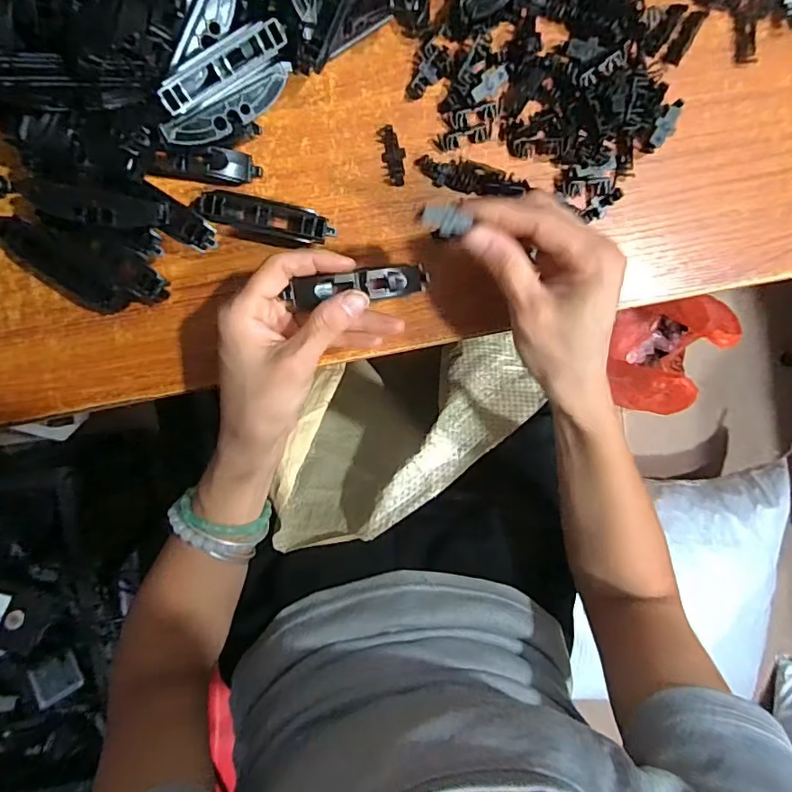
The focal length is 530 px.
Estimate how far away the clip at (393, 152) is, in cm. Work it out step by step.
Edge pixels: (387, 124), (399, 187)
Physical span ≈ 4.0 cm
Apparent span = √((399 − 387)² + (187 − 124)²) = 64 px
Distance from the camera = focal length × physical span / apparent span = 530 × 4.0 / 64 = 33.1 cm
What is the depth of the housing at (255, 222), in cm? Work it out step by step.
Edge pixels: (191, 204), (332, 236)
Physical span ≈ 8.8 cm
Apparent span = √((332 − 191)² + (236 − 204)²) = 145 px
Distance from the camera = focal length × physical span / apparent span = 530 × 8.8 / 145 = 32.2 cm
